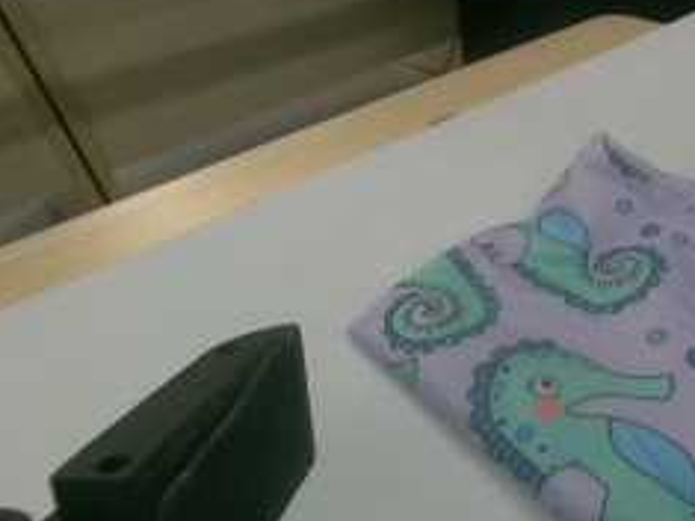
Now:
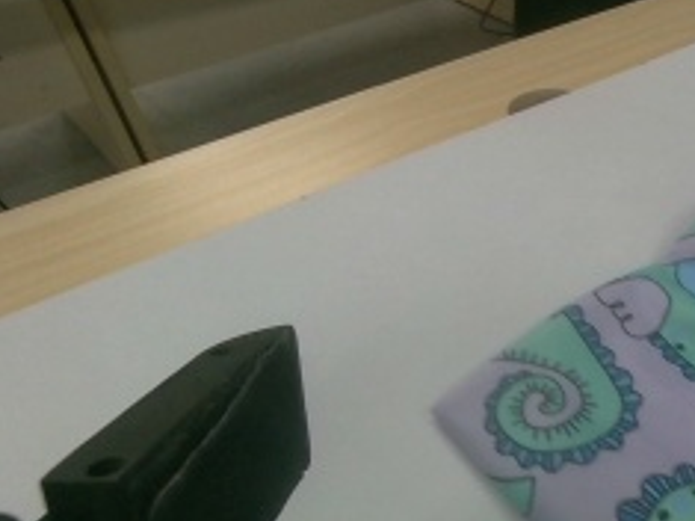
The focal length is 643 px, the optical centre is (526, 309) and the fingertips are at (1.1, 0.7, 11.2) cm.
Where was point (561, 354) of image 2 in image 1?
[441, 279]
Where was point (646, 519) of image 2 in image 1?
[493, 373]
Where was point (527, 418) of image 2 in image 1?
[413, 321]
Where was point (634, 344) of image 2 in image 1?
[499, 270]
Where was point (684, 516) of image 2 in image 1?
[520, 367]
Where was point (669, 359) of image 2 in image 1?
[525, 277]
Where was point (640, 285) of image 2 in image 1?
[507, 232]
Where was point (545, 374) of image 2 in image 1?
[428, 293]
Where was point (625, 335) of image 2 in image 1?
[492, 265]
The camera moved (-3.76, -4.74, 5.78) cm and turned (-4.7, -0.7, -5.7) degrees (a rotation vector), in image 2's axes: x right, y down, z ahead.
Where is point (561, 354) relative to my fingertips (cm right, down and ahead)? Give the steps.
In image 1: (441, 279)
Lens distortion: small
Without the rotation = (441, 279) rotated by (4.7, 0.7, 5.7) degrees = (454, 218)
Disparity in y = 218 − 354 = -136 px
Pixels from centre = 218 − 309 = -91 px
Depth = (focal length × move down − pixels from centre × move ahead) ÷ disparity = (643 × (-4.74) − (-91) × 5.78) ÷ (-136) = (-3047.82 − (-525.98)) ÷ (-136) = -2521.84 ÷ (-136) = 18.5 cm
Right of the camera = (x − centre x) × depth ÷ focal length = (561 − 526) × 18.5 ÷ 643 = 1.0 cm
Down from the camera = (y − centre y) × depth ÷ focal length = (354 − 309) × 18.5 ÷ 643 = 1.3 cm
From the fingertips = (right, down, depth) − fingertips = (1.0, 1.3, 18.5) − (1.1, 0.7, 11.2) = (-0.1, 0.6, 7.3) cm
Between the fingers? no
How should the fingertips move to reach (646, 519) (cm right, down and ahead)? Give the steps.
In image 1: (493, 373)
Lens distortion: small
Without the rotation = (493, 373) rotated by (4.7, 0.7, 5.7) degrees = (497, 317)
Disparity in y = 317 − 519 = -202 px
Pixels from centre = 317 − 309 = 8 px
Depth = (focal length × move down − pixels from centre × move ahead) ÷ disparity = (643 × (-4.74) − 8 × 5.78) ÷ (-202) = (-3047.82 − 46.24) ÷ (-202) = -3094.06 ÷ (-202) = 15.3 cm
Right of the camera = (x − centre x) × depth ÷ focal length = (646 − 526) × 15.3 ÷ 643 = 2.9 cm
Down from the camera = (y − centre y) × depth ÷ focal length = (519 − 309) × 15.3 ÷ 643 = 5.0 cm
From the fingertips = (right, down, depth) − fingertips = (2.9, 5.0, 15.3) − (1.1, 0.7, 11.2) = (1.8, 4.3, 4.1) cm
Between the fingers? no
